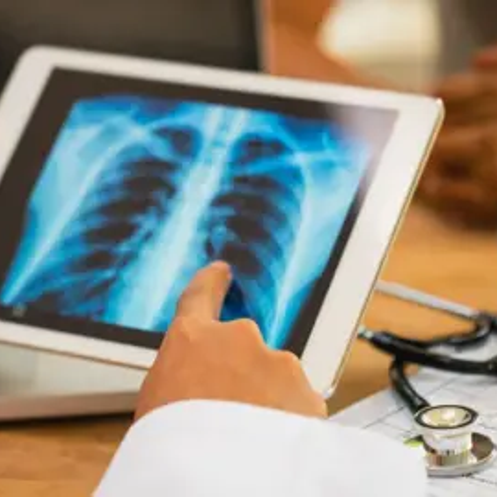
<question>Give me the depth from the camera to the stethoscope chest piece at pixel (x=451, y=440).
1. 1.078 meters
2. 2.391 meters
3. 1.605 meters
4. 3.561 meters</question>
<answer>1.</answer>
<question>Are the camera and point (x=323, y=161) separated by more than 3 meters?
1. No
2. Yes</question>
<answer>1.</answer>
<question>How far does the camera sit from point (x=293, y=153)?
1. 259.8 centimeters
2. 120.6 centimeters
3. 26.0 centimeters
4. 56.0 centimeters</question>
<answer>2.</answer>
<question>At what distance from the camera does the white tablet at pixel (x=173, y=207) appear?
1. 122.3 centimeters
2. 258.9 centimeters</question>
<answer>1.</answer>
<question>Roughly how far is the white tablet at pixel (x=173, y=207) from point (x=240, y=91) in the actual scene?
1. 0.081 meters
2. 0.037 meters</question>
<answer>1.</answer>
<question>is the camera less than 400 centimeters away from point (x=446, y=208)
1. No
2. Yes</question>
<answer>2.</answer>
